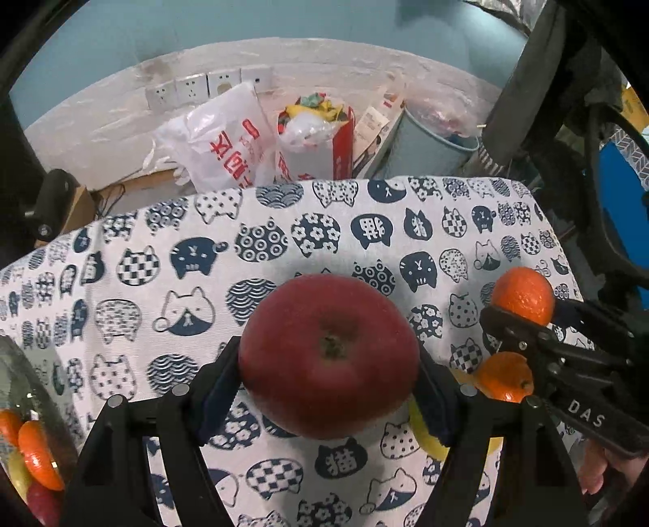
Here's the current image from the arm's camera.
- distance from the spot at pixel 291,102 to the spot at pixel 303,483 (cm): 75.4
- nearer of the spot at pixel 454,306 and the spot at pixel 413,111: spot at pixel 454,306
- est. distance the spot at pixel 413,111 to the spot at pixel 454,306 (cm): 53.8
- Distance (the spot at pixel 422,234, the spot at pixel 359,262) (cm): 7.2
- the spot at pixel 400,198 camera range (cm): 22.3
